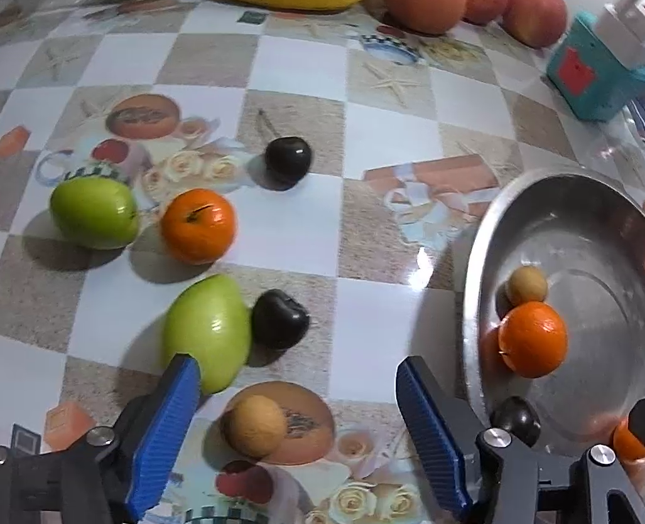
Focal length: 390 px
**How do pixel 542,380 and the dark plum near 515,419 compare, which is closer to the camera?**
dark plum near 515,419

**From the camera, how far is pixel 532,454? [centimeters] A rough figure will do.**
7

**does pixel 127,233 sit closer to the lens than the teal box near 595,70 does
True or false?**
True.

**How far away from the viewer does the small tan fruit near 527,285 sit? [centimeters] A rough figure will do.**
19

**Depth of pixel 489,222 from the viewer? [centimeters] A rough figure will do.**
19

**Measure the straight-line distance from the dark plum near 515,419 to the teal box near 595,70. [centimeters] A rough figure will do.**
30

